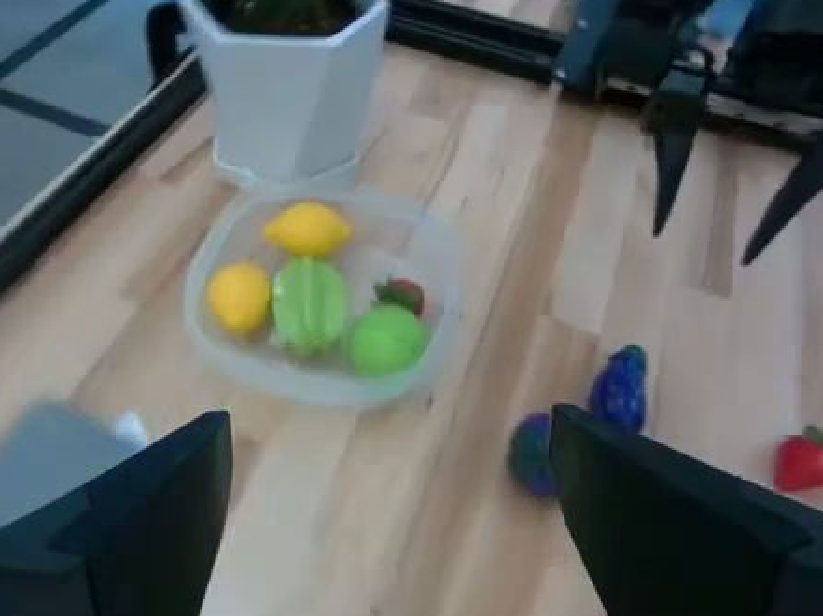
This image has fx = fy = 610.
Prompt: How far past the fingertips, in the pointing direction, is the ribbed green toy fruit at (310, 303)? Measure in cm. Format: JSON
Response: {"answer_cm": 26.8}

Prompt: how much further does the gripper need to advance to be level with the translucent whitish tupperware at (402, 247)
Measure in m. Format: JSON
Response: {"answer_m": 0.375}

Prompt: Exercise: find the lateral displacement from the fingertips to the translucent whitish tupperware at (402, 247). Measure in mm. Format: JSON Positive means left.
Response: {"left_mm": -45}

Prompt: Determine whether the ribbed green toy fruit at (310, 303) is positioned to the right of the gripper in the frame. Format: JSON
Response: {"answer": false}

